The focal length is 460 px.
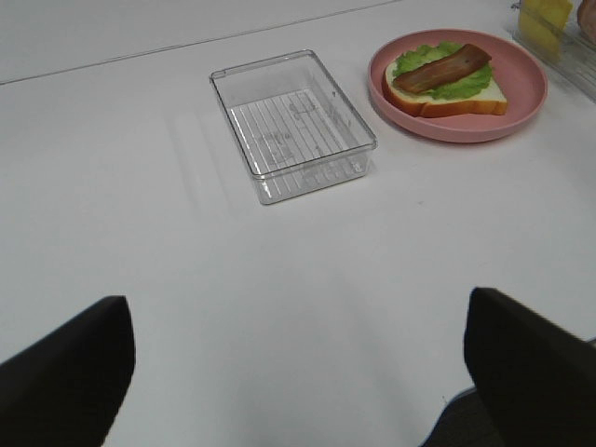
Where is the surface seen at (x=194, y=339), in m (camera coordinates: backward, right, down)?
(-0.379, -0.084, 0.112)

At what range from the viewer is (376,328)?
380mm

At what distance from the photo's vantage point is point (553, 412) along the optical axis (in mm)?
85

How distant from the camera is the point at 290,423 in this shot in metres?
0.334

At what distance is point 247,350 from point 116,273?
14.7cm

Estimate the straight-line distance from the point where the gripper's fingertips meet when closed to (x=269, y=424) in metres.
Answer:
0.250

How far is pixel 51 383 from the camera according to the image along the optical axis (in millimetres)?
83

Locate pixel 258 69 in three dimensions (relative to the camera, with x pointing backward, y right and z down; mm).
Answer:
(-563, -46, -164)

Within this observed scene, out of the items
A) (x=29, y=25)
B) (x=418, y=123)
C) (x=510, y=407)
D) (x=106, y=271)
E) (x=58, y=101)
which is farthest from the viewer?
(x=29, y=25)

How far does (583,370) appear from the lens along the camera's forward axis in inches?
3.12

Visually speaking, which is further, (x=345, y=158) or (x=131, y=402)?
(x=345, y=158)

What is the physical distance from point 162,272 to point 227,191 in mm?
112

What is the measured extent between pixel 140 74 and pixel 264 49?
177 millimetres

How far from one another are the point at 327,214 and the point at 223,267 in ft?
0.383

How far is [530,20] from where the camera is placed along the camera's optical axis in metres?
0.625

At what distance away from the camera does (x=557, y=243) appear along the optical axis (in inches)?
16.94

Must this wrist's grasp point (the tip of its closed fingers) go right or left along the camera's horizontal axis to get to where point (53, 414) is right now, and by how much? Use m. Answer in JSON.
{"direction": "left", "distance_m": 0.044}

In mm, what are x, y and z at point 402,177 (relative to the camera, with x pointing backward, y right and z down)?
(-493, 114, -28)

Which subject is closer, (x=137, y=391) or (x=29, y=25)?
(x=137, y=391)

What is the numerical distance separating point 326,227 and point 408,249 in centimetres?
8.0

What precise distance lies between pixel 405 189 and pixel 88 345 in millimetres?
418

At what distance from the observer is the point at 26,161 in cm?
52.9

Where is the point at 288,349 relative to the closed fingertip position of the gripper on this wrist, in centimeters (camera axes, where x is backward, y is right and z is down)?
(-25.0, -0.7, 8.6)

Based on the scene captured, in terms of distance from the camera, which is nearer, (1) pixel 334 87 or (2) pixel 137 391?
(2) pixel 137 391

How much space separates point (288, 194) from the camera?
471mm

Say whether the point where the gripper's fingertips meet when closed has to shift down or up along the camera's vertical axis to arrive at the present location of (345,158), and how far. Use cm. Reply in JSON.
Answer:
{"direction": "up", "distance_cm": 7.6}

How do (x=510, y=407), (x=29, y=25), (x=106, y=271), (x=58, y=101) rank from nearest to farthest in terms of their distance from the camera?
(x=510, y=407), (x=106, y=271), (x=58, y=101), (x=29, y=25)
